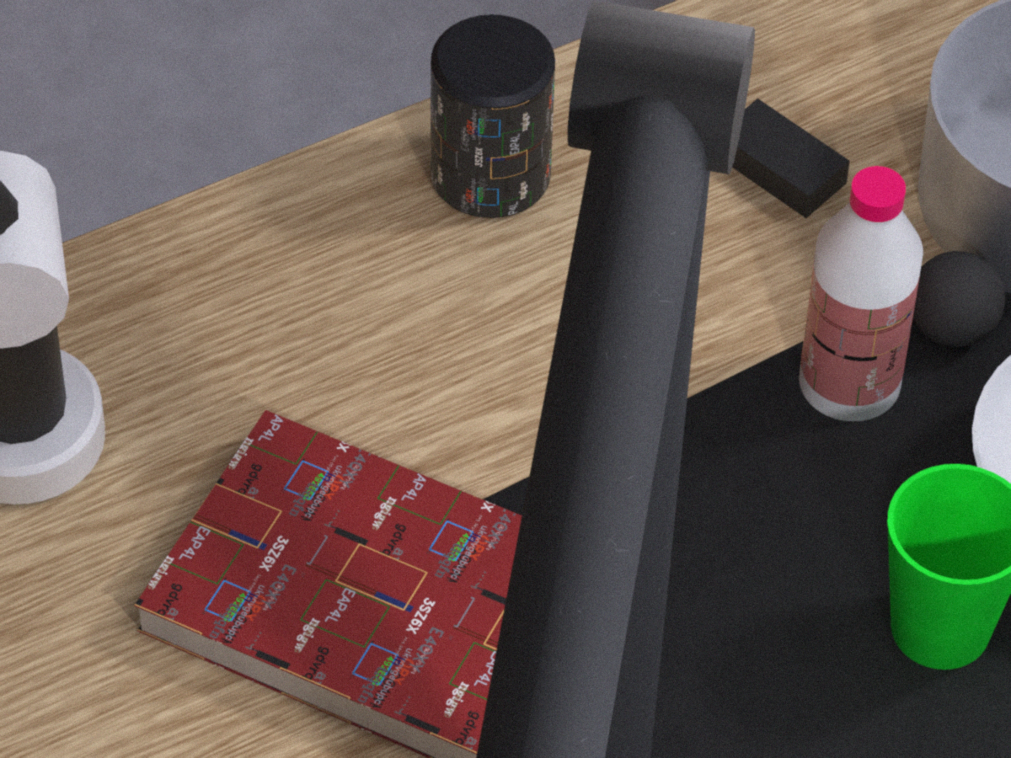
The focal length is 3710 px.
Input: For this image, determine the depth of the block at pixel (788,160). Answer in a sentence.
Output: The distance between the lens and the block at pixel (788,160) is 227cm.
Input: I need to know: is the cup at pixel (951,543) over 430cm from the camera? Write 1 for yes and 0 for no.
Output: 0
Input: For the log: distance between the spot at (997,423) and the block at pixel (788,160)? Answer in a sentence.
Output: The real-world distance between the spot at (997,423) and the block at pixel (788,160) is approximately 24cm.
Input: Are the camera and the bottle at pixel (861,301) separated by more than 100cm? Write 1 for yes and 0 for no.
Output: 1
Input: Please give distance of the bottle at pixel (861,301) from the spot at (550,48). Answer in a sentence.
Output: The 3D distance between the bottle at pixel (861,301) and the spot at (550,48) comes to 26cm.
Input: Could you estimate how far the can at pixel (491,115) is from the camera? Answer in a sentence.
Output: Seen from the camera, the can at pixel (491,115) lies at a depth of 219cm.
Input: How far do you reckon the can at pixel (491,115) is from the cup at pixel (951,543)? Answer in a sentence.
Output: The distance from the can at pixel (491,115) to the cup at pixel (951,543) is 37cm.
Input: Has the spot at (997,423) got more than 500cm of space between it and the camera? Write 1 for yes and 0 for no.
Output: 0
